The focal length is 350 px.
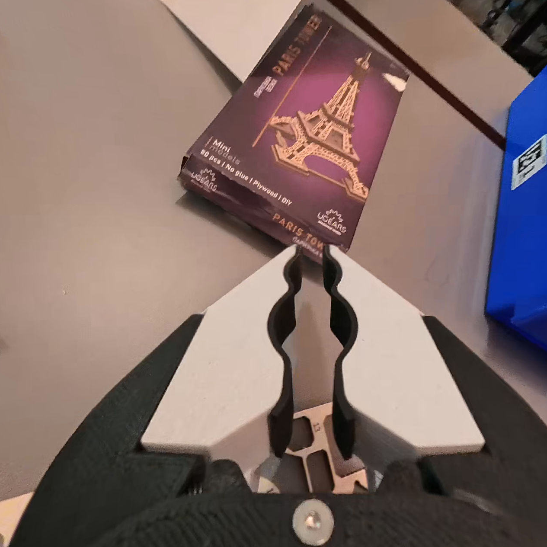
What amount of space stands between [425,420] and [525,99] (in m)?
0.377

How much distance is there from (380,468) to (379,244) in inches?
6.27

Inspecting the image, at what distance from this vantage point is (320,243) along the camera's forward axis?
0.582 ft

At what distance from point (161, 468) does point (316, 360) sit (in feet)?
0.378

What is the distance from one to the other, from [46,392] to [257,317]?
0.301 feet

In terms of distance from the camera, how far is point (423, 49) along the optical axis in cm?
32.4

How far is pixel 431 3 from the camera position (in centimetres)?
37.0

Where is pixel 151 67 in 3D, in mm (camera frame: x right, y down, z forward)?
(-66, -116, 210)

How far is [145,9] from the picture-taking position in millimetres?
226

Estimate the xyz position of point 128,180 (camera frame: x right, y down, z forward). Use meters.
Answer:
(-0.067, -0.044, 0.177)

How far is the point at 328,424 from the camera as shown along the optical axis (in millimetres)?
157

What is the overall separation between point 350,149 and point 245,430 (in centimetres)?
18.6

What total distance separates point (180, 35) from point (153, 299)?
17.2 centimetres

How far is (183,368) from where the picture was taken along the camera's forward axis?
0.081 m

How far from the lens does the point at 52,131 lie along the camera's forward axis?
17.6 centimetres

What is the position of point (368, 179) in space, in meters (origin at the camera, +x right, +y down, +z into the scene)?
(0.059, -0.056, 0.206)

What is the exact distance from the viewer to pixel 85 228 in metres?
0.162

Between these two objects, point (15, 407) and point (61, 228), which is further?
point (61, 228)

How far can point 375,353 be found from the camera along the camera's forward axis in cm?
8.0
